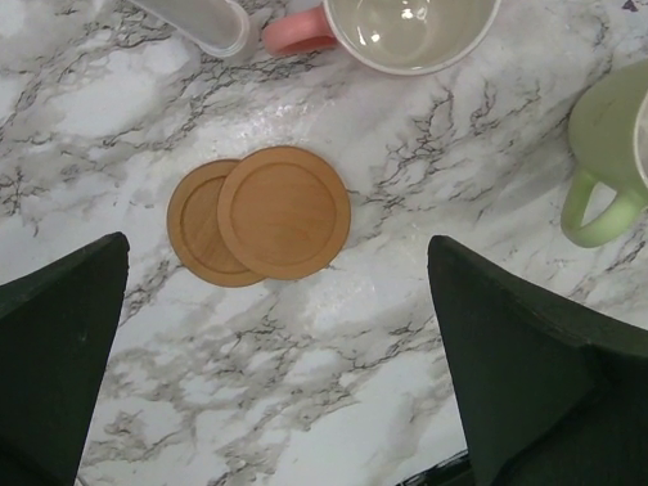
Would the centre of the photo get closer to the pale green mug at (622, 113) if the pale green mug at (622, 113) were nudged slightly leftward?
Yes.

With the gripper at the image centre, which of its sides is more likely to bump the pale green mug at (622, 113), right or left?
Right.

